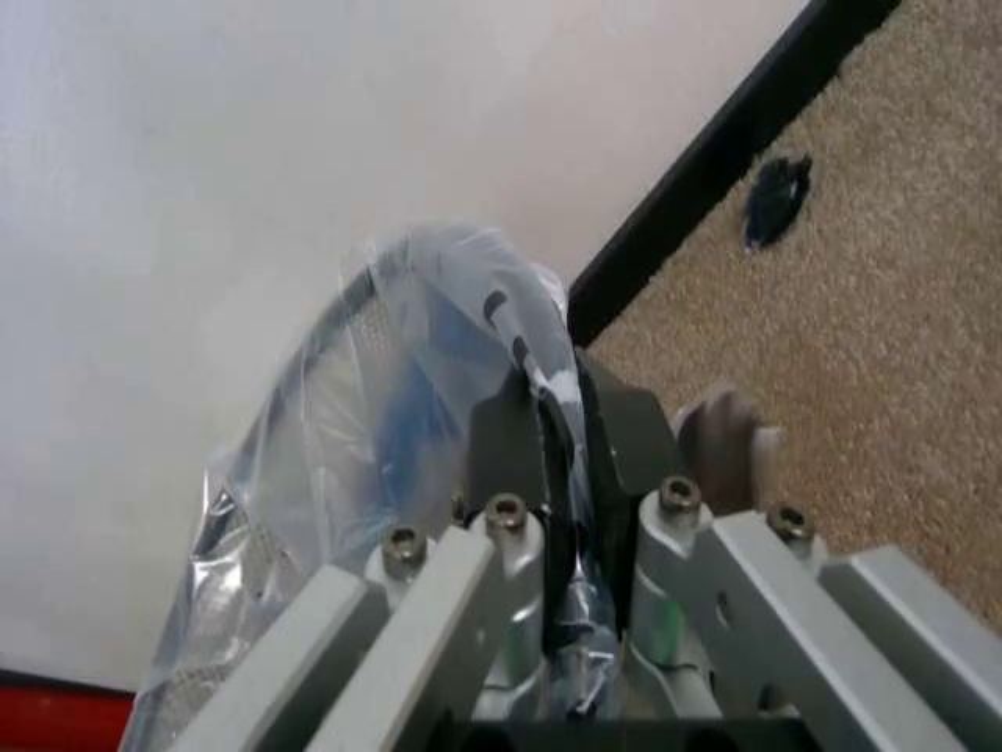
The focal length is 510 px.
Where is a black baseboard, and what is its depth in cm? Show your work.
Position in the image: (799, 66)
Edge pixels: (698, 137), (741, 175)
Apparent size = sqrt((741 - 698)^2 + (175 - 137)^2) = 57 px
Actual size ≈ 4.4 cm
Distance from the camera = focal length * actual size / apparent size = 510 * 4.4 / 57 = 39.4 cm
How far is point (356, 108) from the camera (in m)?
0.35
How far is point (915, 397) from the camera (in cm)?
28.2
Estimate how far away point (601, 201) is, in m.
0.42
